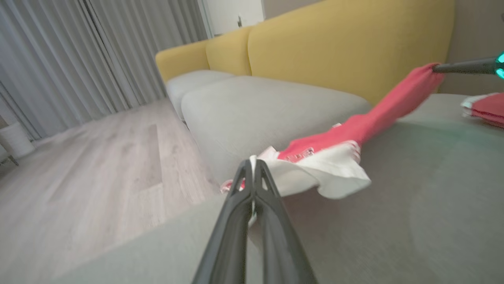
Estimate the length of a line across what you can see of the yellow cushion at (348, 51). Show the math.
True span ≈ 110.5 cm
Opposite edges: (248, 51), (447, 51)
Span in the image = 447 − 248 = 199 px
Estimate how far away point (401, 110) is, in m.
0.325
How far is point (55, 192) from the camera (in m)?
1.223
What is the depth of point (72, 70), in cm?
258.2
